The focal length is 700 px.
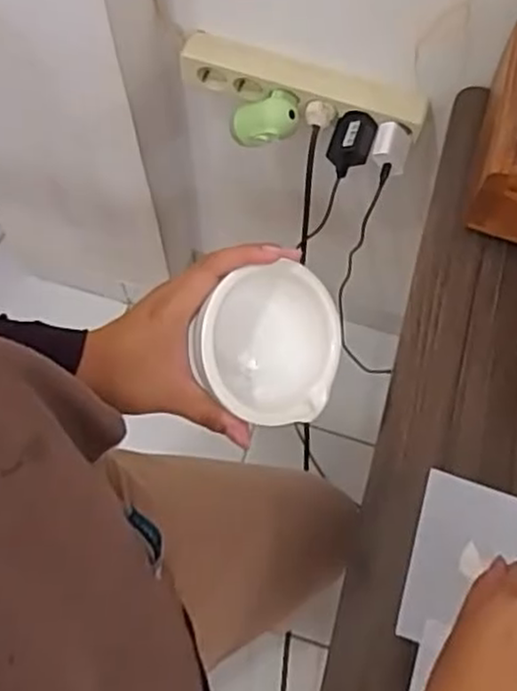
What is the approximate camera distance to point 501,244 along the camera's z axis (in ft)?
2.030

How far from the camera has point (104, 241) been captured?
1.193 metres

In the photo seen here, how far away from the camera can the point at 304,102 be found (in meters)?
0.751

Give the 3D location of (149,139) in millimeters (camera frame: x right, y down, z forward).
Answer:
(-146, -279, 904)

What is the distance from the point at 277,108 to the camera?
73.6cm

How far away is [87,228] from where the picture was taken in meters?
1.174

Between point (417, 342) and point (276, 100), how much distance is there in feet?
1.074

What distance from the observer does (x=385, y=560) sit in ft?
1.835

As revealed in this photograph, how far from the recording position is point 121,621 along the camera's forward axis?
31.1cm

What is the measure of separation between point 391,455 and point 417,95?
15.22 inches

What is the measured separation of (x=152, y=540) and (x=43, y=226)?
0.912 m

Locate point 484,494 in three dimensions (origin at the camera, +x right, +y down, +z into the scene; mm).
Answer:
(173, 103, 567)

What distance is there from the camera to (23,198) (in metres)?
1.129

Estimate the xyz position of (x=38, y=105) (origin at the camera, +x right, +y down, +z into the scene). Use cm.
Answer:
(-29.1, -32.0, 89.3)

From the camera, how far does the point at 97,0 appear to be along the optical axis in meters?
0.675
